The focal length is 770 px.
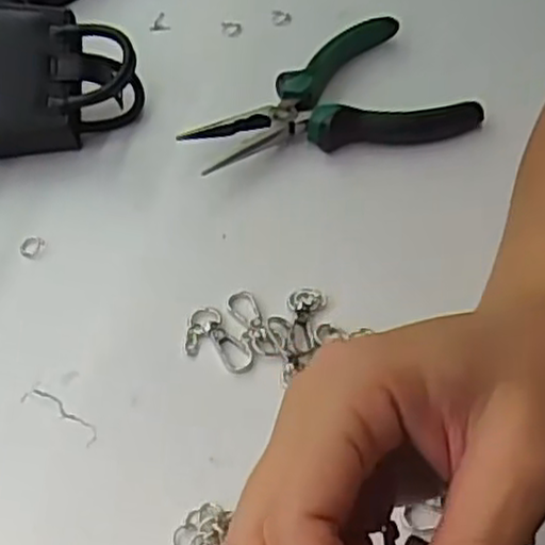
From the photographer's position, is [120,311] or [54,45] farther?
[54,45]

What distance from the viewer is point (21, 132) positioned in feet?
1.354

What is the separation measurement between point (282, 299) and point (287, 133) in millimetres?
106

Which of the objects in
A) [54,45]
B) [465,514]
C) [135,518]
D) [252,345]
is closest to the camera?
[465,514]

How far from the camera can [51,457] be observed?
0.318 m

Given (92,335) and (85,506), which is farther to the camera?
(92,335)

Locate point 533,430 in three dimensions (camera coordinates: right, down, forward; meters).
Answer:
(0.060, 0.037, 0.182)

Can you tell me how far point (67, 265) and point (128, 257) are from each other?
0.103ft

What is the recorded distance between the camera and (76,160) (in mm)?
434

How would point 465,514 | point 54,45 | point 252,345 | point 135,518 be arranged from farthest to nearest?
point 54,45 > point 252,345 > point 135,518 > point 465,514

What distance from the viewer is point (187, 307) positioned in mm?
369

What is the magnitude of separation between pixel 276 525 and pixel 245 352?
18.0 centimetres

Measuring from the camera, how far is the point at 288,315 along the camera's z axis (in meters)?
0.361

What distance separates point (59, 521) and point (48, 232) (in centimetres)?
16.1

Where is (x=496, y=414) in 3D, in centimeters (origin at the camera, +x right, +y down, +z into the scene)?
(5.2, 3.4, 18.3)

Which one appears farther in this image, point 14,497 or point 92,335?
point 92,335

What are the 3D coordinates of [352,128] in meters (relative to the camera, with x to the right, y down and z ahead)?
(0.042, -0.076, 0.427)

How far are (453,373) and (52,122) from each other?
29.8 cm

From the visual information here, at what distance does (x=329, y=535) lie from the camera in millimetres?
167

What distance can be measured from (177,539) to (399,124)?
9.91 inches

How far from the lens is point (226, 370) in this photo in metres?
0.345

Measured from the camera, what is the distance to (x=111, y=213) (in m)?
0.412

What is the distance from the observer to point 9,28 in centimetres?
41.3
